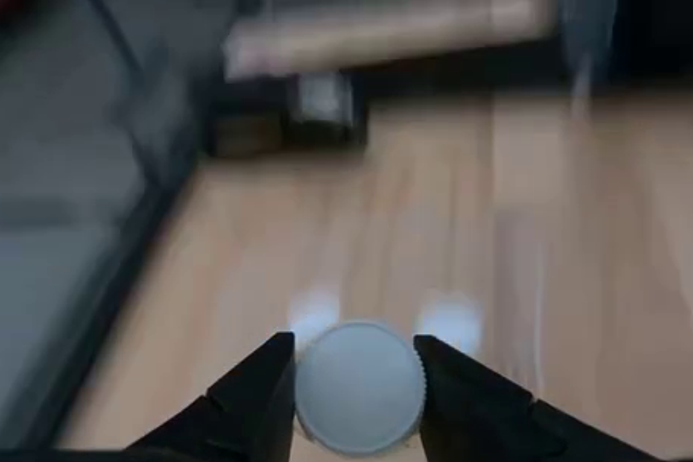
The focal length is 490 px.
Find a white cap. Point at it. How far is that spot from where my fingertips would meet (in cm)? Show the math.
Where the fingertips would meet: at (363, 363), depth: about 11.0 cm
White cap: at (360, 380), depth: about 9.6 cm
Ahead = object depth - fingertip depth = 9.6 - 11.0 = -1.4 cm
Right of the fingertips: about -0.2 cm
Down from the fingertips: about 0.1 cm
Straight-line distance = sqrt(ahead^2 + right^2 + down^2) = sqrt((-1.4)^2 + (-0.2)^2 + 0.1^2) = 1.4 cm
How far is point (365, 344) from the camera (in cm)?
9.9
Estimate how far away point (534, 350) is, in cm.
25.5
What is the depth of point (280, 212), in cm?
37.2
